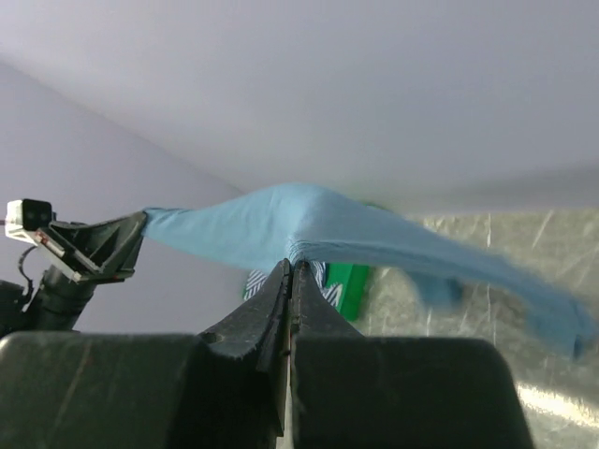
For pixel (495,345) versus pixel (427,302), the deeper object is pixel (427,302).
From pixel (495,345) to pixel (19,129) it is 92 cm.
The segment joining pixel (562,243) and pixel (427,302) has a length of 22 cm.
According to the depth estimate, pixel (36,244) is 43 cm from the camera.
